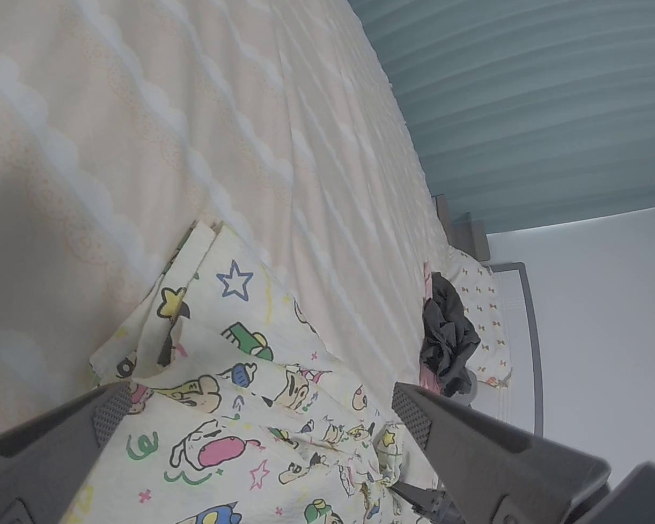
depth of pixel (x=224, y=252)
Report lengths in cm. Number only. 16.5
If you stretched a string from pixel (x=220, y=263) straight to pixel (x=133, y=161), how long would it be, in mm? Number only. 81
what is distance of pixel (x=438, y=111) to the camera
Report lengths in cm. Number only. 132.5
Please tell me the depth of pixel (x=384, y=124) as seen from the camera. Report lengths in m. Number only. 0.726
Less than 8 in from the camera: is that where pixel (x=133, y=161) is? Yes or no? yes
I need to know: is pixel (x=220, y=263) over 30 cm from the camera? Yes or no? no
